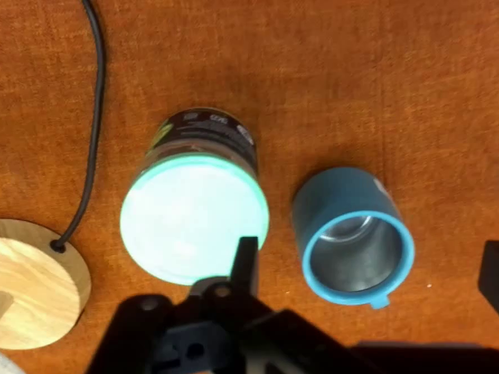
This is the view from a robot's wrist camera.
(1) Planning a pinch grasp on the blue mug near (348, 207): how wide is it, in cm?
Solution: ~7.9 centimeters
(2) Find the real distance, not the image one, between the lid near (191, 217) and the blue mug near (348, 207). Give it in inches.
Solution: ~4.3 inches
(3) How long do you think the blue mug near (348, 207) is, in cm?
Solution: ~11.2 centimeters
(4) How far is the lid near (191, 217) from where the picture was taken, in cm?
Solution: ~24.2 centimeters
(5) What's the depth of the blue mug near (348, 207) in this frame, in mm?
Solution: ~289 millimeters
